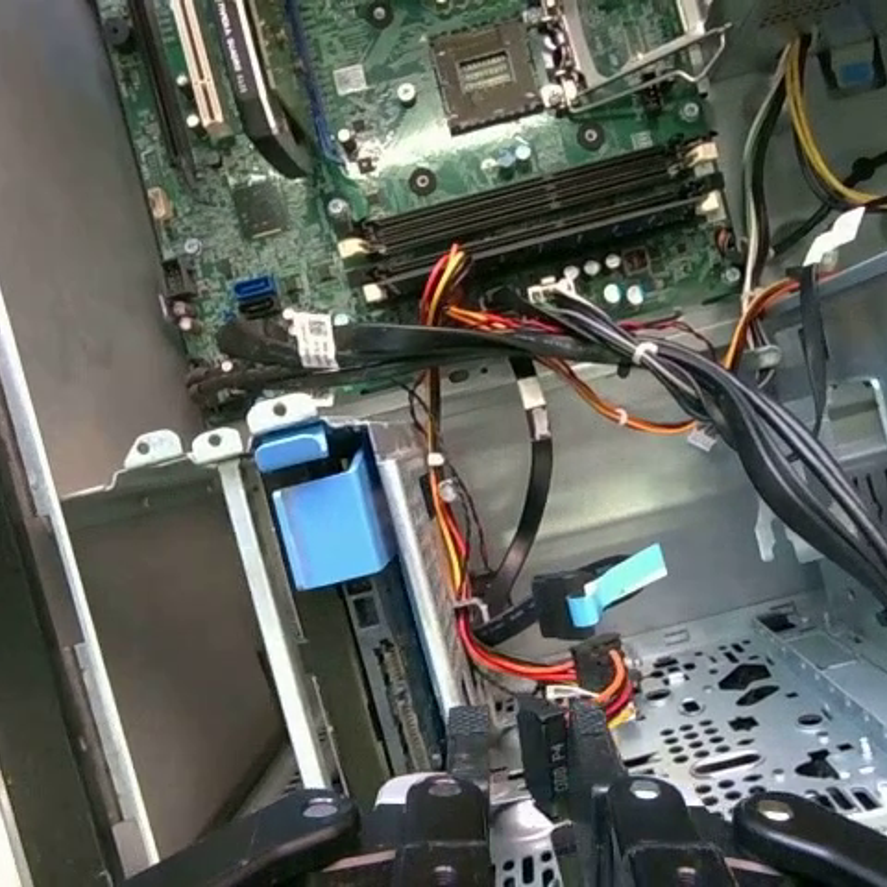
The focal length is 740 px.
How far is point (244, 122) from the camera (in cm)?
25.2
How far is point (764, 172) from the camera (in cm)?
31.6
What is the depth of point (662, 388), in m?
0.33
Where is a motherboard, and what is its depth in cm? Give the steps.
Pixel: (326, 143)
Edge pixels: (144, 185), (707, 116)
Span in the image = sqrt((707 - 144)^2 + (185 - 116)^2) = 567 px
Actual span ≈ 24.6 cm
Depth = focal length * actual span / span in the image = 740 * 24.6 / 567 = 32.1 cm
